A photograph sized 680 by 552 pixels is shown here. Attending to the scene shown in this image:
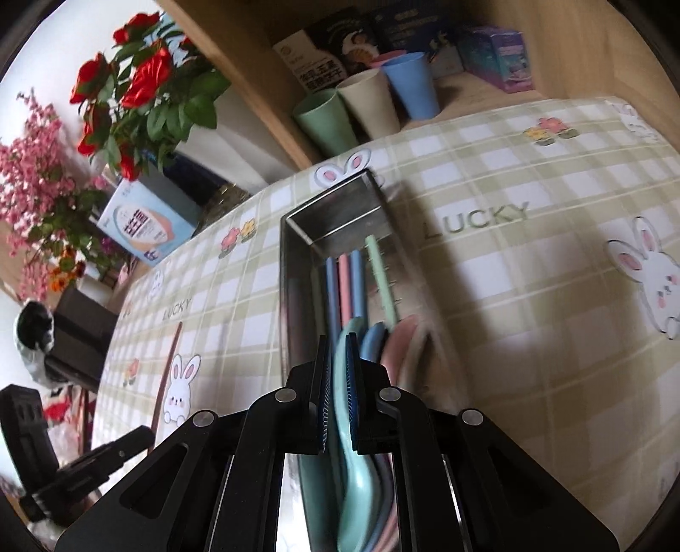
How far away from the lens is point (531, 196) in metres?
0.162

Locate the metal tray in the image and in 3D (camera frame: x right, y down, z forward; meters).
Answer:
(293, 263), at (-0.034, -0.015, 0.212)

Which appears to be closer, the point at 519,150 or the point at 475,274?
the point at 475,274

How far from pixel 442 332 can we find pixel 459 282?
6.4cm

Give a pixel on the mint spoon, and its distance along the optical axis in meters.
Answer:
[355, 476], 0.104 meters

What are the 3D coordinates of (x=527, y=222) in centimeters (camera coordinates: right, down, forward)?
(14.3, -4.5, 15.5)

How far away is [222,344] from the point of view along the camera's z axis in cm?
25.2

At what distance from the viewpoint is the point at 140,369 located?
0.337 metres

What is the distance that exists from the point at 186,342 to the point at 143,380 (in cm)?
14.1

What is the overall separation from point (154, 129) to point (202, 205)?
393 millimetres

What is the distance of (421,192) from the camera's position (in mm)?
224

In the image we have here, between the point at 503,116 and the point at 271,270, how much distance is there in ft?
1.117

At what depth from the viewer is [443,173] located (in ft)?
0.733

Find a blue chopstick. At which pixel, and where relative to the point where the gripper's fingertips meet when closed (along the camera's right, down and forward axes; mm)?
(332,293), offset (-3, -27, 80)

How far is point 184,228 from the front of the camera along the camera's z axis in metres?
0.551

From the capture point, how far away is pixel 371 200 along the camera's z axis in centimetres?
23.4

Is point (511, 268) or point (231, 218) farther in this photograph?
point (231, 218)

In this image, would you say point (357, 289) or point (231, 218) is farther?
point (231, 218)

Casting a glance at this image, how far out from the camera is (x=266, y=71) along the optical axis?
279 millimetres

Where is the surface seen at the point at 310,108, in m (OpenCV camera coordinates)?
(-0.036, -0.253, 0.323)
